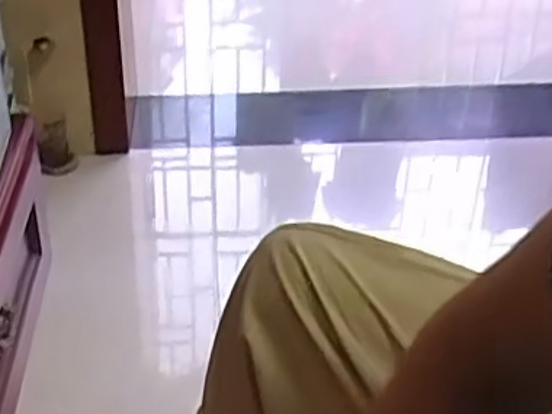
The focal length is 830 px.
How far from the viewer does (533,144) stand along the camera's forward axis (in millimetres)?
1890

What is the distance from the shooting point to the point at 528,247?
1.293 ft

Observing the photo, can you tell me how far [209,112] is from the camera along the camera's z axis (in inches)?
87.67

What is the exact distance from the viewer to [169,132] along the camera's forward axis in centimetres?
251.3

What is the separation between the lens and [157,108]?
2.245m

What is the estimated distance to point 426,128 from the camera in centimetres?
272.0

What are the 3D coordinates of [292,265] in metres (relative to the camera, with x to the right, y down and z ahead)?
(0.010, 0.040, 0.570)

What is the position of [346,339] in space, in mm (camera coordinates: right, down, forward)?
(45, 89, 557)

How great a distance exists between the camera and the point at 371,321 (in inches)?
21.79

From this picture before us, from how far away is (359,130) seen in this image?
8.183 feet

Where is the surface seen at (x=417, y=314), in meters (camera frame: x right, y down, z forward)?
(0.090, 0.071, 0.553)

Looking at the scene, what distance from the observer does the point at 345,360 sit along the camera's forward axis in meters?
0.558
